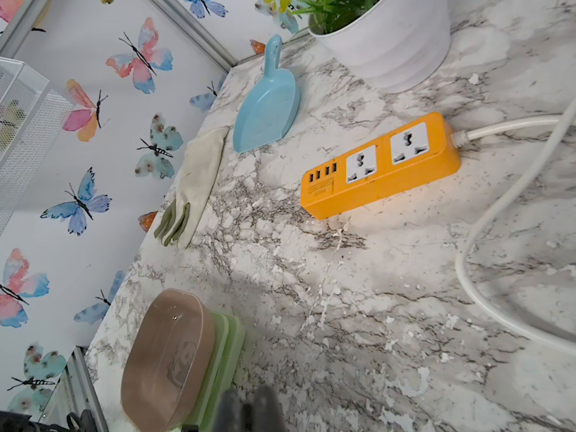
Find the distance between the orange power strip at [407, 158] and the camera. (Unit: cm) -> Approximately 32.2 centimetres.
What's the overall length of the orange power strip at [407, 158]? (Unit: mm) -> I make the orange power strip at [407, 158] about 152 millimetres.
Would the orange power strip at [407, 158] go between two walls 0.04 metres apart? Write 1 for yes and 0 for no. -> 0
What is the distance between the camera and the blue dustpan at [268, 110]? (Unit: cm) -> Roughly 61.0 centimetres.
